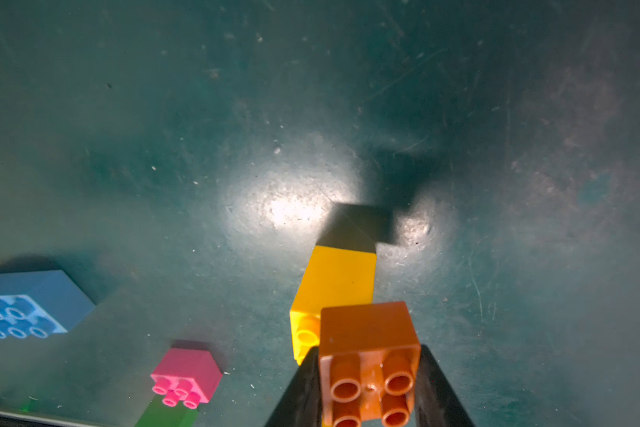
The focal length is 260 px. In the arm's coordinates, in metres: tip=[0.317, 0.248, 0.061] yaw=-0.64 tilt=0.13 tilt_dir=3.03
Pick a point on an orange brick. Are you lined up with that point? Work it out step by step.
Orange brick: at (369, 345)
Going straight down, the gripper lands at: (361, 364)
Offset right in the image: about 0.003 m
Offset up in the image: about 0.024 m
Image right, in the arm's axes = (cos(yaw), sin(yaw)) = (cos(-0.64), sin(-0.64)) = (0.802, -0.597)
Image up, in the arm's axes = (-sin(yaw), cos(yaw)) = (0.597, 0.802)
Move = offset right * image right + offset up * image up = 0.003 * (0.802, -0.597) + 0.024 * (0.597, 0.802) = (0.017, 0.017) m
Target = tip + move = (0.317, 0.248) + (0.017, 0.017) = (0.334, 0.265) m
Distance to move = sqrt(0.017^2 + 0.017^2) = 0.024 m
Lined up (within 0.02 m)? 0.024 >= 0.02, so no
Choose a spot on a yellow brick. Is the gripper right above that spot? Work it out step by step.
Yellow brick: at (338, 274)
Going straight down, the gripper lands at: (361, 364)
Offset right in the image: about -0.014 m
Offset up in the image: about 0.009 m
Image right, in the arm's axes = (cos(yaw), sin(yaw)) = (cos(-0.64), sin(-0.64)) = (0.802, -0.597)
Image up, in the arm's axes = (-sin(yaw), cos(yaw)) = (0.597, 0.802)
Move = offset right * image right + offset up * image up = -0.014 * (0.802, -0.597) + 0.009 * (0.597, 0.802) = (-0.006, 0.016) m
Target = tip + move = (0.317, 0.248) + (-0.006, 0.016) = (0.311, 0.264) m
Distance to move = sqrt((-0.006)^2 + 0.016^2) = 0.017 m
Lined up (within 0.02 m)? 0.017 < 0.02, so yes
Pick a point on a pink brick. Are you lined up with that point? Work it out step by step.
Pink brick: at (186, 376)
Going straight down, the gripper lands at: (361, 364)
Offset right in the image: about -0.124 m
Offset up in the image: about -0.090 m
Image right, in the arm's axes = (cos(yaw), sin(yaw)) = (cos(-0.64), sin(-0.64)) = (0.802, -0.597)
Image up, in the arm's axes = (-sin(yaw), cos(yaw)) = (0.597, 0.802)
Move = offset right * image right + offset up * image up = -0.124 * (0.802, -0.597) + (-0.090) * (0.597, 0.802) = (-0.153, 0.002) m
Target = tip + move = (0.317, 0.248) + (-0.153, 0.002) = (0.164, 0.250) m
Distance to move = sqrt((-0.153)^2 + 0.002^2) = 0.153 m
Lined up (within 0.02 m)? 0.153 >= 0.02, so no
